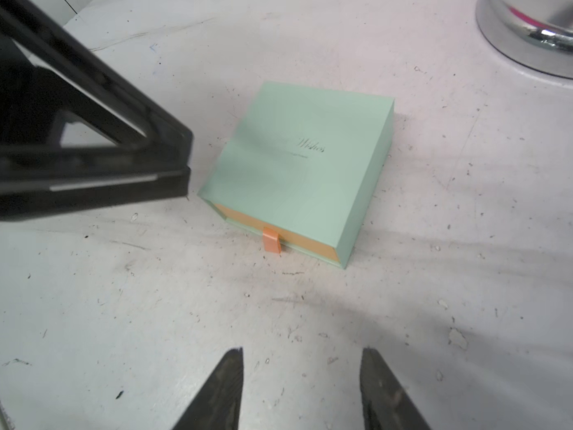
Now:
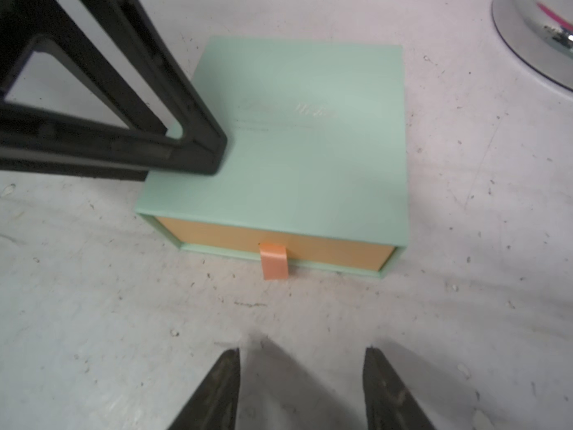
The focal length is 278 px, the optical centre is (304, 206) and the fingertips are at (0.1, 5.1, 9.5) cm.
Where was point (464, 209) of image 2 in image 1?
[446, 189]
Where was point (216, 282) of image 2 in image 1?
[269, 261]
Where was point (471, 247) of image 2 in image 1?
[451, 217]
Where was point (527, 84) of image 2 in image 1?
[506, 75]
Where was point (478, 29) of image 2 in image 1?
[463, 32]
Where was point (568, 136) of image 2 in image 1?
[542, 116]
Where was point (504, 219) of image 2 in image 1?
[479, 193]
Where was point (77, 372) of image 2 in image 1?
[192, 322]
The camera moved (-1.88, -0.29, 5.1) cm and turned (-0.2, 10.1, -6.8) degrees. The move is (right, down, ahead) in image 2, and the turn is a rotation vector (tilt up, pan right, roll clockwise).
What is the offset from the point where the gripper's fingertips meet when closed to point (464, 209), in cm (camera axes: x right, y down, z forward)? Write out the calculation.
Same point in image 1: (446, 189)
Lens distortion: small
With the camera's turn undone = (446, 189) rotated by (0.2, -10.1, 6.8) degrees = (390, 202)
Shift in x = 390 − 464 = -74 px
Pixels from centre = 390 − 304 = 86 px
Depth = (focal length × move right − pixels from centre × move ahead) / shift = (278 × (-1.88) − 86 × 5.1) / (-74) = (-522.64 − 438.6) / (-74) = -961.24 / (-74) = 13.0 cm
Right of the camera = (x − centre x) × depth / focal length = (464 − 304) × 13.0 / 278 = 7.5 cm
Down from the camera = (y − centre y) × depth / focal length = (209 − 206) × 13.0 / 278 = 0.1 cm
Offset = (right, down, depth) − fingertips = (7.5, 0.1, 13.0) − (0.1, 5.1, 9.5) = (7.4, -5.0, 3.5) cm
Would the fingertips close on that exact spot? no
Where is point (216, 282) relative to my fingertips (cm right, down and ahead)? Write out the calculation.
Same point in image 1: (269, 261)
Lens distortion: small
With the camera's turn undone = (269, 261) rotated by (0.2, -10.1, 6.8) degrees = (211, 255)
Shift in y = 255 − 282 = -27 px
Pixels from centre = 255 − 206 = 49 px
Depth = (focal length × move down − pixels from centre × move ahead) / shift = (278 × (-0.29) − 49 × 5.1) / (-27) = (-80.62 − 249.9) / (-27) = -330.52 / (-27) = 12.2 cm
Right of the camera ≈ -3.9 cm
Down from the camera ≈ 3.2 cm
Offset = (right, down, depth) − fingertips = (-3.9, 3.2, 12.2) − (0.1, 5.1, 9.5) = (-4.0, -1.9, 2.7) cm
Would the fingertips close on that exact spot? no
